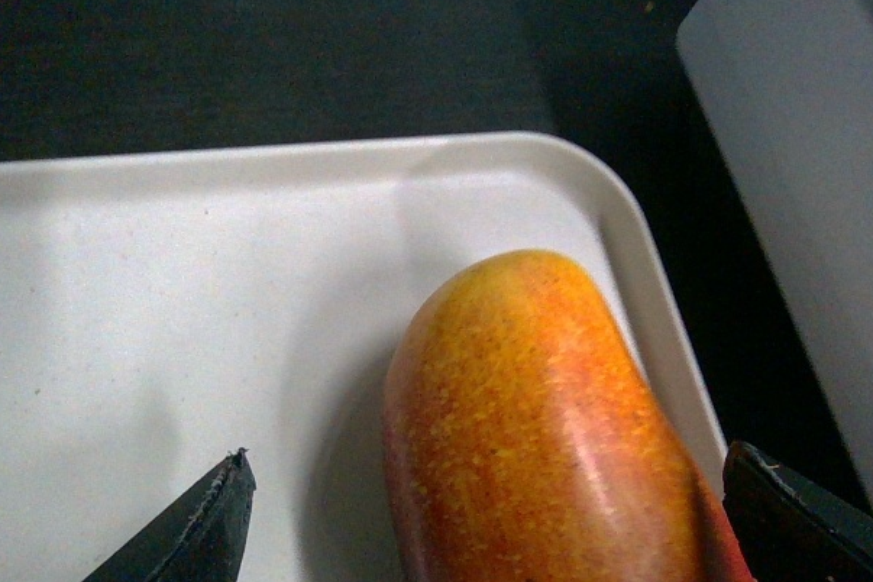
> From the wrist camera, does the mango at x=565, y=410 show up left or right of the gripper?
right
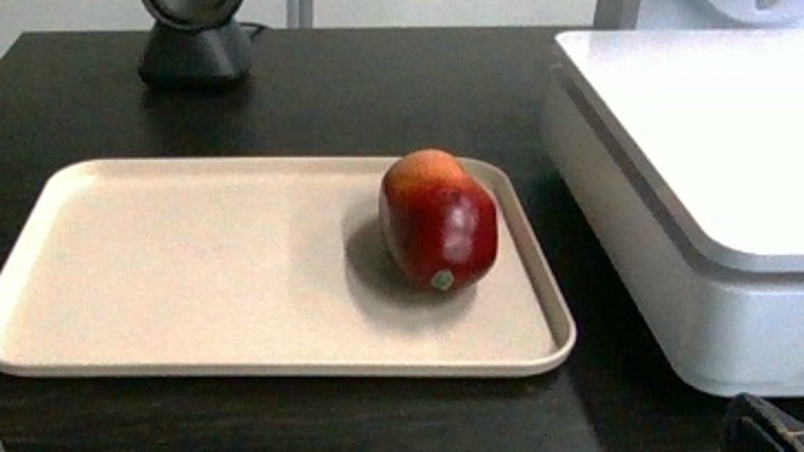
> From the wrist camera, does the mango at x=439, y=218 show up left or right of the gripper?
right
